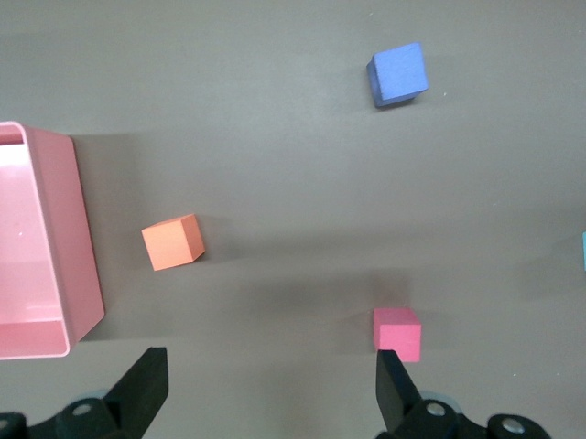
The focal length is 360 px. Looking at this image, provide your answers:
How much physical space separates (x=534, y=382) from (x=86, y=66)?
0.86 m

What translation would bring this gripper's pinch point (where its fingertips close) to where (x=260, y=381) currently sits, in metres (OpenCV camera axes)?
(-0.050, 0.207, 0.437)

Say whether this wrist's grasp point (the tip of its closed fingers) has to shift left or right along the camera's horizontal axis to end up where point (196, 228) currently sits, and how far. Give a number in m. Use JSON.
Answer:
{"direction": "left", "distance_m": 0.143}

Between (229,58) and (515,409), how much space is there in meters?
0.72

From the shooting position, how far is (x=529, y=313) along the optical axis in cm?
55.6

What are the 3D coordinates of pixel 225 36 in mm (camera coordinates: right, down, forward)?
(-101, -269, 505)

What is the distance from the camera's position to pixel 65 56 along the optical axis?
52.1 cm

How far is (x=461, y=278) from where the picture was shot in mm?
551

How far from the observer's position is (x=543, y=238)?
0.53 metres

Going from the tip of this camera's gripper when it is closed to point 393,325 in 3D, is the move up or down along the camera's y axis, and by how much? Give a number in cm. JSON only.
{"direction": "down", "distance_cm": 8.3}

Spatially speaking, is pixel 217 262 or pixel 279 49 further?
pixel 217 262

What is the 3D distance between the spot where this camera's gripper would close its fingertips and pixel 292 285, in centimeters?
40.4

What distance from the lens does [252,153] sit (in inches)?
20.97

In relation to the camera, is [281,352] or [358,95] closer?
[358,95]

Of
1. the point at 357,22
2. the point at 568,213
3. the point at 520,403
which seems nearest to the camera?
the point at 357,22

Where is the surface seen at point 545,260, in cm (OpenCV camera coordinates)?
(38.3, 5.6, 54.0)

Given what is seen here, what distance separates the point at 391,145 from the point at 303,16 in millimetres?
221

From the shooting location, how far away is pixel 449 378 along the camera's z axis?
1.912ft

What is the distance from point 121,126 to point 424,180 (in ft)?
1.52

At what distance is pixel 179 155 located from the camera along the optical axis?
1.768 ft

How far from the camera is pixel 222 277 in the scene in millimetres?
570

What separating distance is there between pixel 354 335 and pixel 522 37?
49.8cm

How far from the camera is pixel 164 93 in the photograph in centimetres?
52.4

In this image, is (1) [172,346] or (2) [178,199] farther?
(1) [172,346]

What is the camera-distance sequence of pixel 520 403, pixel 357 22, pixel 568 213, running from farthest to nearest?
pixel 520 403, pixel 568 213, pixel 357 22

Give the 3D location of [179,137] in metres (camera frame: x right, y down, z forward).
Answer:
(-0.176, -0.130, 0.534)

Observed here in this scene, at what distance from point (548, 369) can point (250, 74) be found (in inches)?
25.98
